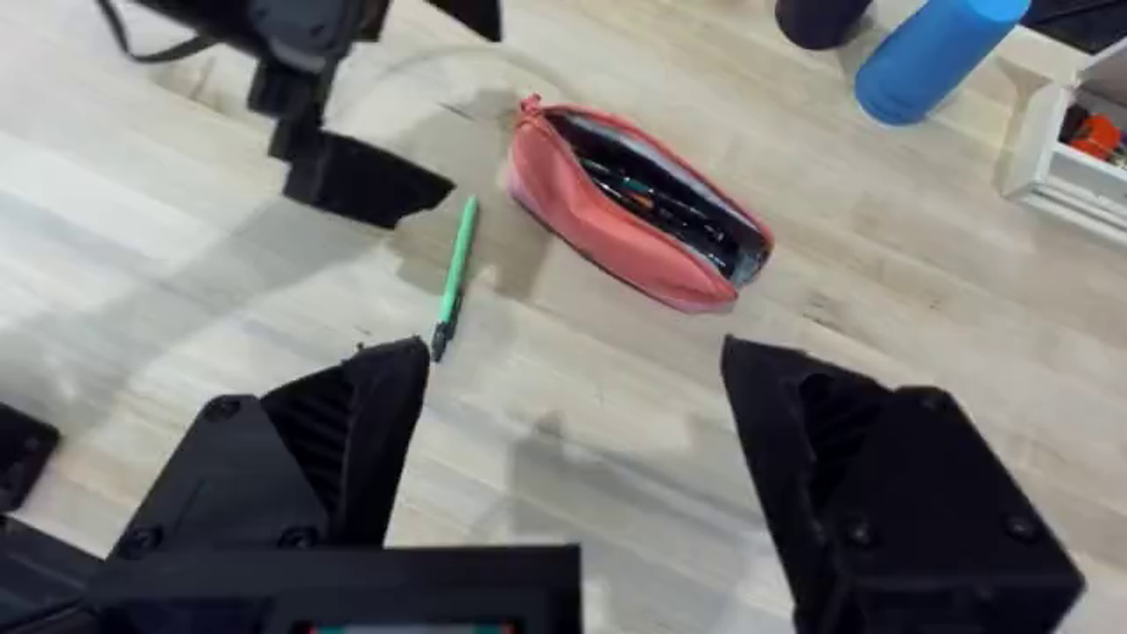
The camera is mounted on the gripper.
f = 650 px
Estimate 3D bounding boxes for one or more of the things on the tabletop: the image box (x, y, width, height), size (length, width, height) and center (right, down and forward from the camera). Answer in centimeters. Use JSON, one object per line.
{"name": "pink pencil case", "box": [507, 95, 266, 218], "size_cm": [22.0, 9.1, 9.1], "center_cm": [5.1, -8.1, 52.0]}

